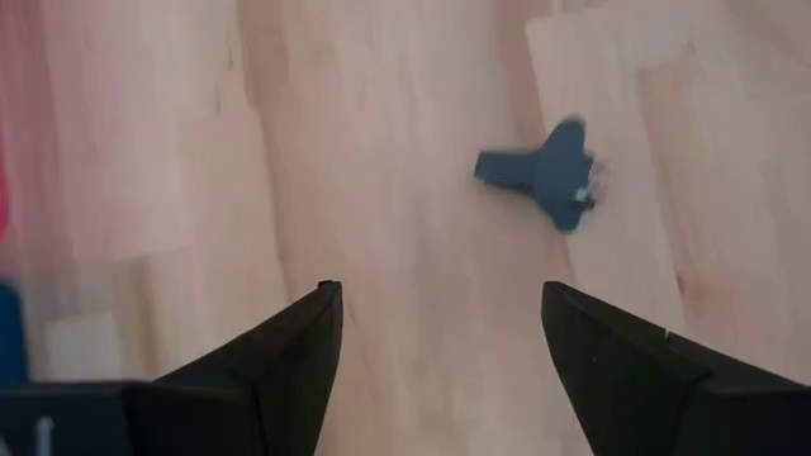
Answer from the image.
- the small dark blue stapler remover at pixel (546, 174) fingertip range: 3.0 inches
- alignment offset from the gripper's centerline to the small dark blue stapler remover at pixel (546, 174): 1.7 inches to the right and 0.9 inches up
